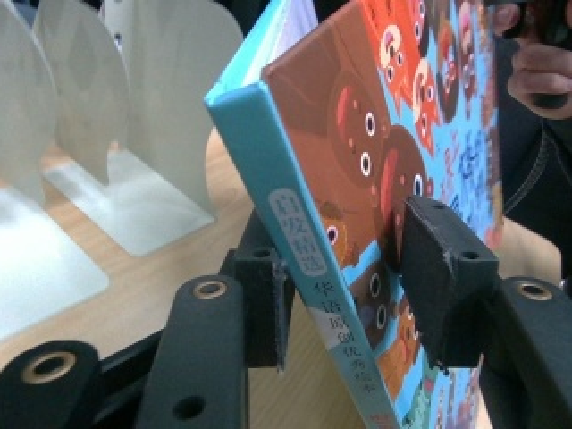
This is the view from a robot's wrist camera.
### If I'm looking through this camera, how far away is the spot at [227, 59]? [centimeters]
29.5 centimeters, roughly.

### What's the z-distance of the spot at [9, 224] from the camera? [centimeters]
Estimated at 29.8 centimeters.

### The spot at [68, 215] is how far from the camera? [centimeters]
About 32.2 centimeters from the camera.

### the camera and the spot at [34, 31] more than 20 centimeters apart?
Yep

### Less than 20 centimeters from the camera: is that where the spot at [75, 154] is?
Nope

